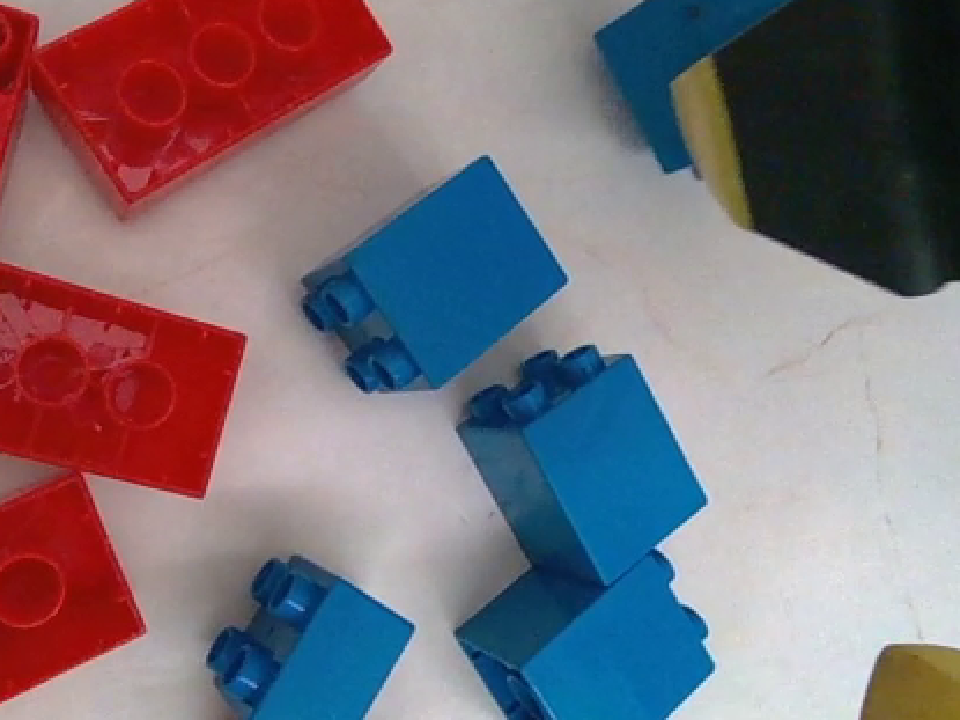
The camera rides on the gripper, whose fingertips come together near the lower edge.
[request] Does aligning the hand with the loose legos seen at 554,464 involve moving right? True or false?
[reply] true
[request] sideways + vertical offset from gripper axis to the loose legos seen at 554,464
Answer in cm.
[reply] Move the gripper 3.1 centimeters to the right and 2.8 centimeters down.
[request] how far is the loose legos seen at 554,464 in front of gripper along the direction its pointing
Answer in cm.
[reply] I'd say 8.8 centimeters.
